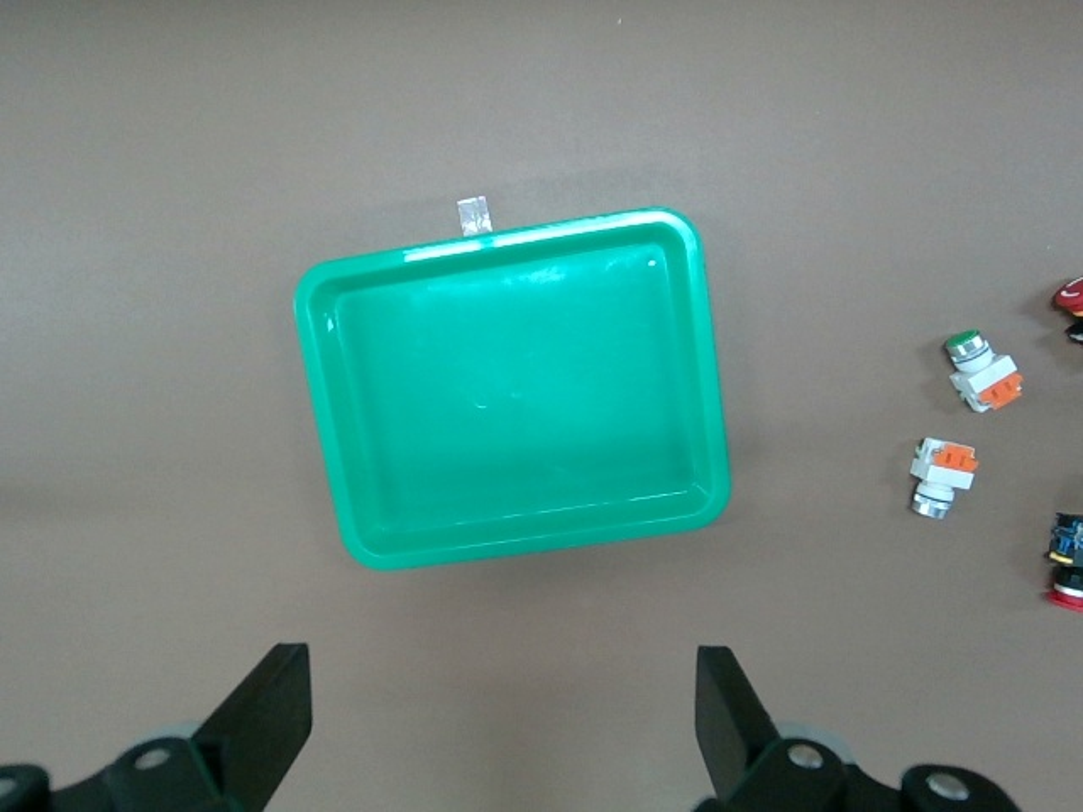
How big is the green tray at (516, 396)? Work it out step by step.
Real size ≈ 33.1 cm
Edge pixels: (316, 421), (714, 362)
Apparent size = √((714 - 316)² + (421 - 362)²) = 402 px
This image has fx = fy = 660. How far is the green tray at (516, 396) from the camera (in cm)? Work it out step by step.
Depth = focal length × real size / apparent size = 660 × 33.1 / 402 = 54.3 cm
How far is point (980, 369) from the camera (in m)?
0.54
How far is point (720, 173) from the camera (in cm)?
52.7
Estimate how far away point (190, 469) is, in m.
0.59
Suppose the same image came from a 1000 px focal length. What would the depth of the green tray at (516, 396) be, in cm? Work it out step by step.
Depth = focal length × real size / apparent size = 1000 × 33.1 / 402 = 82.3 cm
